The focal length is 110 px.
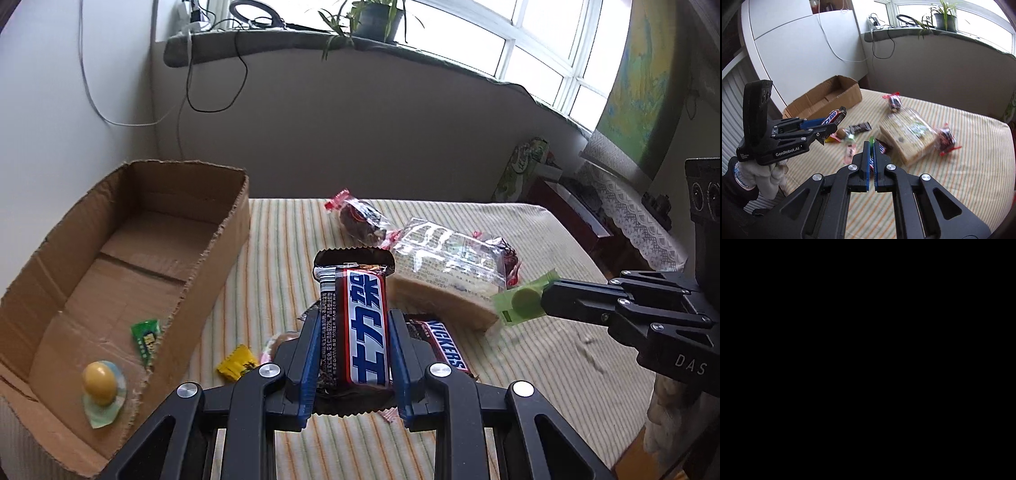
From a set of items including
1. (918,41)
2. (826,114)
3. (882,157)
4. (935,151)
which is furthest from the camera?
(918,41)

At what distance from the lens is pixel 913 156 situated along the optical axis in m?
0.175

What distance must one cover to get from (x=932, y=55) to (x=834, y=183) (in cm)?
67.7

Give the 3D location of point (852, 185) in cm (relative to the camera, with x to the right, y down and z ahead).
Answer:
(-1.2, 4.6, 6.4)

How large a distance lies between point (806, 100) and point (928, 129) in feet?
1.375

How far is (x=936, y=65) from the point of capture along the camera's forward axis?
1.691 ft

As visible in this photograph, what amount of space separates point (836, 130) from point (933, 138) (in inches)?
6.77

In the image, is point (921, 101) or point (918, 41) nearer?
point (921, 101)

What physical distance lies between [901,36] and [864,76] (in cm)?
41.0

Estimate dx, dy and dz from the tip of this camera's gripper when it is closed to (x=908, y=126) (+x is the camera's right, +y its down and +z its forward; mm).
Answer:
(73, -17, 79)

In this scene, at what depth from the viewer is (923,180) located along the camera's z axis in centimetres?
6.0

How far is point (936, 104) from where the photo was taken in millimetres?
285

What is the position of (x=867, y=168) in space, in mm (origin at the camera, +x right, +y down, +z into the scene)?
(-2, 38, 78)

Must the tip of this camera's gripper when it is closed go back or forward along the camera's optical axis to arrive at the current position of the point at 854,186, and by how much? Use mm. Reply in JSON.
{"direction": "back", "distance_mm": 65}

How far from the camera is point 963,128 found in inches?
8.14

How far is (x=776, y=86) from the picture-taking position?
0.341 m

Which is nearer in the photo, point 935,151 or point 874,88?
point 935,151

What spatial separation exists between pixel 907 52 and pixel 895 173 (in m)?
0.673

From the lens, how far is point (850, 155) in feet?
0.755

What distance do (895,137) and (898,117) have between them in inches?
1.97

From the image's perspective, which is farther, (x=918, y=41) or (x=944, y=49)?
(x=918, y=41)

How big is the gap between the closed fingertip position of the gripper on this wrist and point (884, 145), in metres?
0.105

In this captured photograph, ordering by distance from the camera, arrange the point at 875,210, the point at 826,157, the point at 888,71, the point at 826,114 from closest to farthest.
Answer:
the point at 875,210, the point at 826,157, the point at 826,114, the point at 888,71

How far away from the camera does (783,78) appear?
358 mm

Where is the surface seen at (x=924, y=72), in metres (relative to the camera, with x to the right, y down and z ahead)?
(0.327, -0.258, 0.589)

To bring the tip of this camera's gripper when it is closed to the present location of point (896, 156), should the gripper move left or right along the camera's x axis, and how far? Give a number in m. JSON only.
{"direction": "right", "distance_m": 0.052}

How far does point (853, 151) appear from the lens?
238 mm
